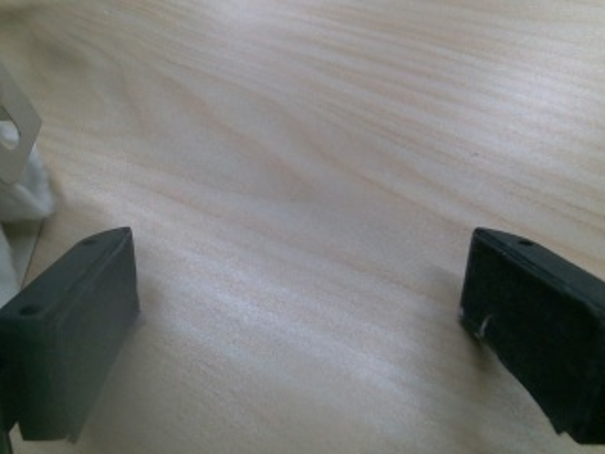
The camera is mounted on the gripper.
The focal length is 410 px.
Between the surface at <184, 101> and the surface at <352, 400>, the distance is 10 cm.
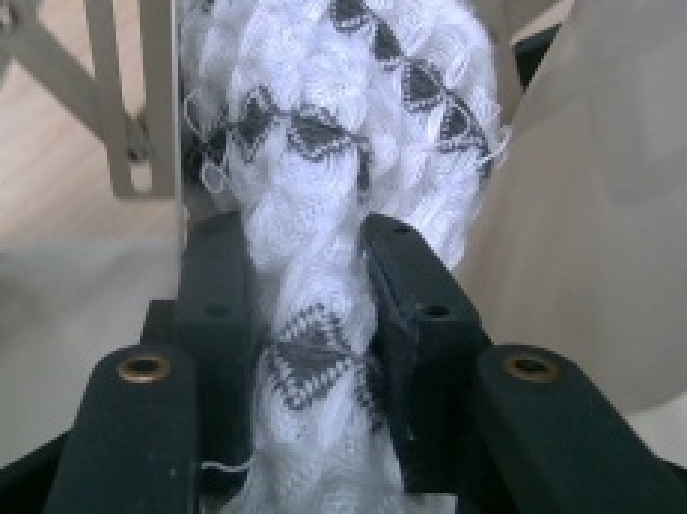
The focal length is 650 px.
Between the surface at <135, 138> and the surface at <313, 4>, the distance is 10 cm.
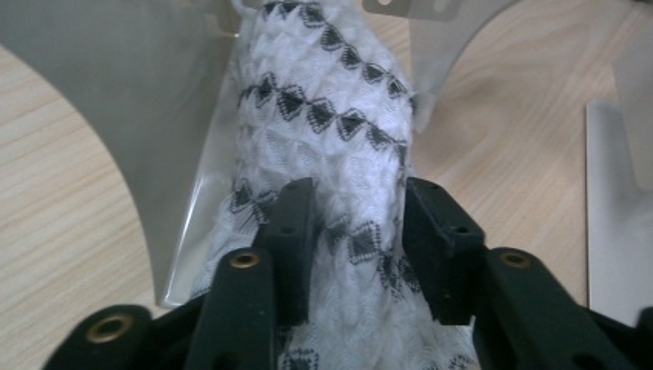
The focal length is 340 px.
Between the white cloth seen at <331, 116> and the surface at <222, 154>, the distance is 6 cm.
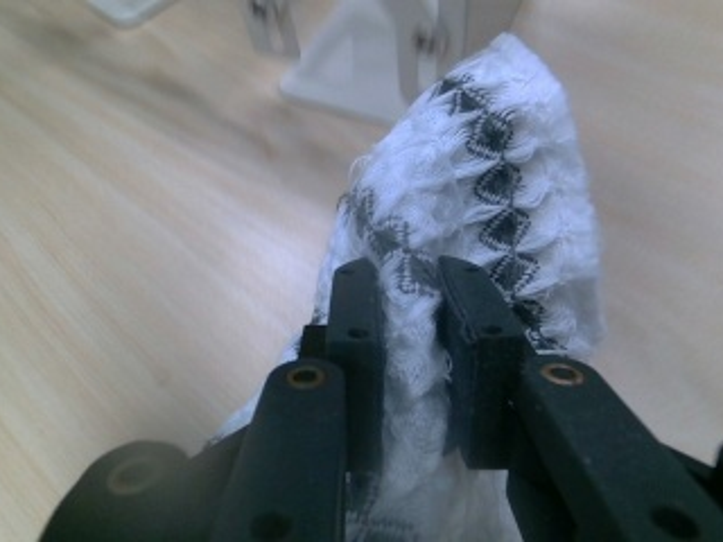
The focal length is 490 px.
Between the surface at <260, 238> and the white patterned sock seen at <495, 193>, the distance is 10 cm.
